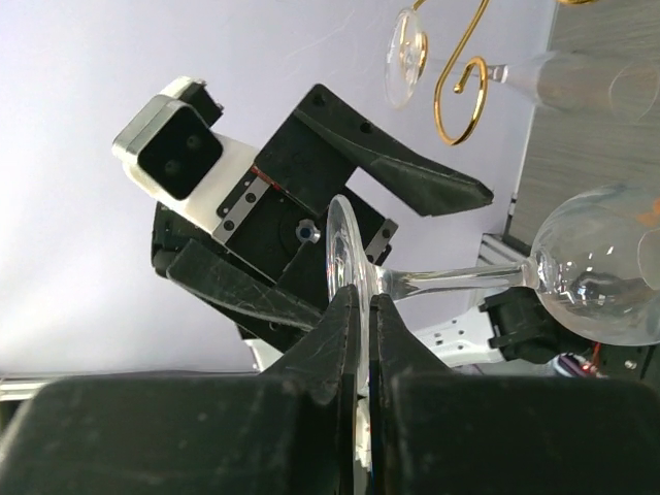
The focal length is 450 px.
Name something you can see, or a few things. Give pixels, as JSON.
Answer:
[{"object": "wine glass", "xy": [657, 264]}]

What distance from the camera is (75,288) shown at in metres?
0.737

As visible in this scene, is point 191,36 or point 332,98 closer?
point 332,98

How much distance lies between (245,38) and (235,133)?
0.138m

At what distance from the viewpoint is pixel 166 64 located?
0.664m

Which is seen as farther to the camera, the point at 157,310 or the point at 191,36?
the point at 157,310

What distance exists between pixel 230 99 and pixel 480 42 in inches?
16.57

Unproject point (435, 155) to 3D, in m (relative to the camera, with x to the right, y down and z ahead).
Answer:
(0.188, -0.163, 0.774)

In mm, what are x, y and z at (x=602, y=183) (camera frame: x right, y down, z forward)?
(356, -84, 547)

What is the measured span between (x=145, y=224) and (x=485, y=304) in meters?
0.523

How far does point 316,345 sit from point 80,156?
70.2 cm

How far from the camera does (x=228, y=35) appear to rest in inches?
26.19

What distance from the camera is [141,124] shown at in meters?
0.235

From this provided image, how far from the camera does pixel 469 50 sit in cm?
72.8

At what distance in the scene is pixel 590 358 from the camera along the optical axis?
0.536 m

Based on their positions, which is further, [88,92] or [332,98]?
[88,92]

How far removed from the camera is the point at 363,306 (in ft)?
0.415

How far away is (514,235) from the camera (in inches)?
29.28
